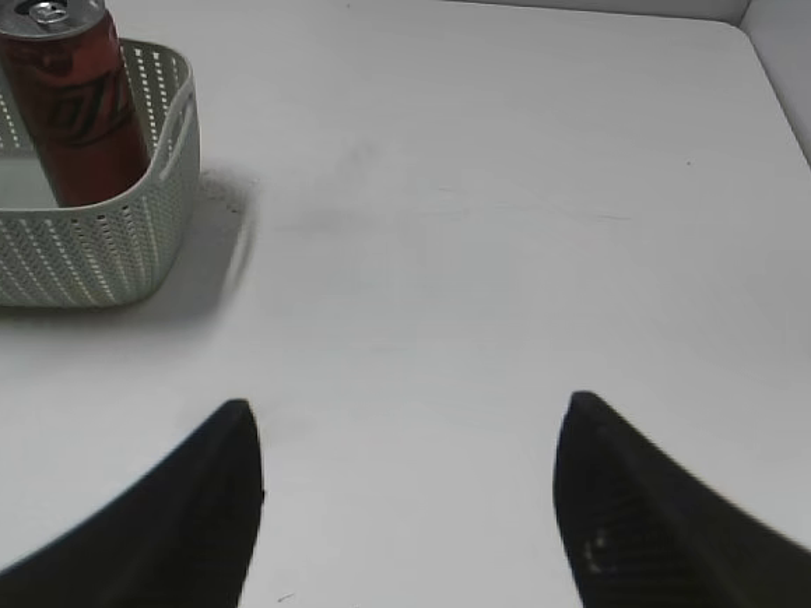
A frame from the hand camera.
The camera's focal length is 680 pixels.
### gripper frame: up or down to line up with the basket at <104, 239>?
down

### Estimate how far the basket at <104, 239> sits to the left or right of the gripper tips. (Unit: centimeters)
14.2 cm to the left

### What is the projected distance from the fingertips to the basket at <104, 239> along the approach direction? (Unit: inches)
8.5 in

